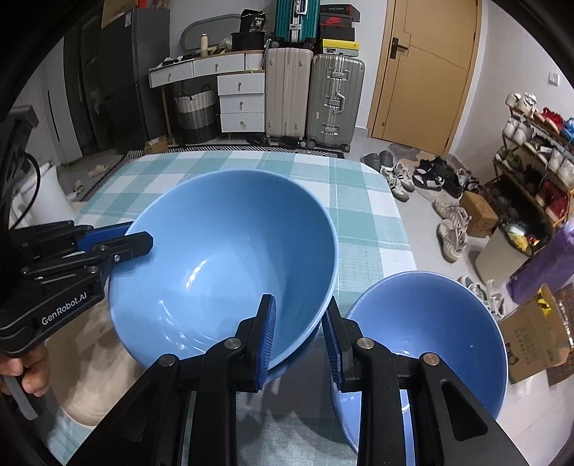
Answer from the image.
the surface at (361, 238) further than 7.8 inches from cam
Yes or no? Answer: Yes
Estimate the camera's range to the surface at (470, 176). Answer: 59.1 inches
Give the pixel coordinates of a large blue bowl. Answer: (229, 258)
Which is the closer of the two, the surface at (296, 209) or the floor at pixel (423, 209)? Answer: The surface at (296, 209)
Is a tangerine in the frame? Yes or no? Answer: No
